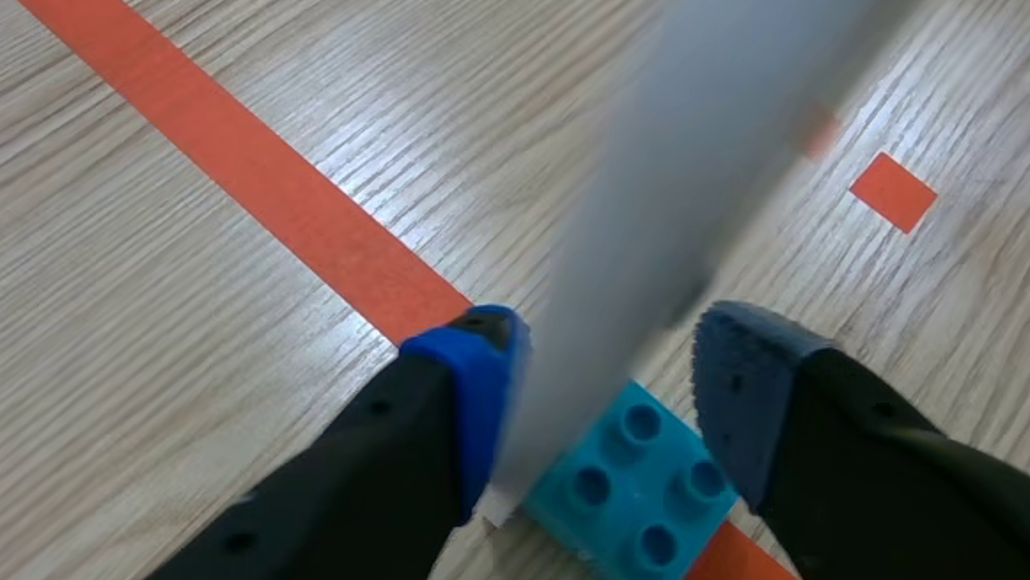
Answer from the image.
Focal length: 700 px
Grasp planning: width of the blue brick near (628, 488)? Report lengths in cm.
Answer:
3 cm
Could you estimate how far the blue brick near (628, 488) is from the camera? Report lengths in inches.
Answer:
5 in
